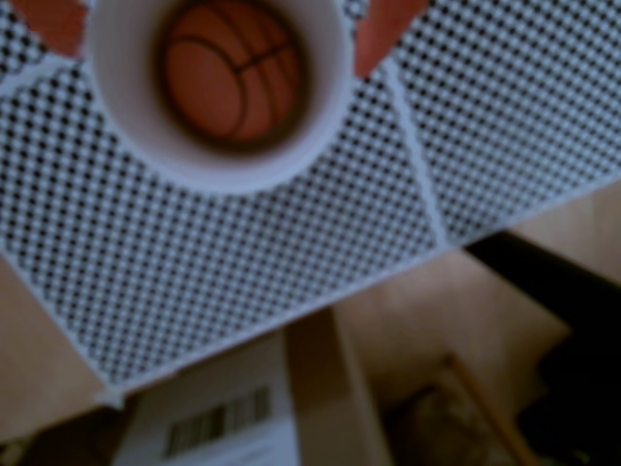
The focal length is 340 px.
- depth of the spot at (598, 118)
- 22.8 cm
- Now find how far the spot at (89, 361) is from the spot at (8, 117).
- 16.4 cm
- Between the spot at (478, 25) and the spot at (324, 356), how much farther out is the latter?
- 17.8 cm
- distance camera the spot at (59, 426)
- 44.6 cm
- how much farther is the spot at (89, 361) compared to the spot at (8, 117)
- 5.0 cm
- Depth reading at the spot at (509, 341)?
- 82.2 cm
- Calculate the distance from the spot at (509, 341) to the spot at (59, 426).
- 90.2 cm
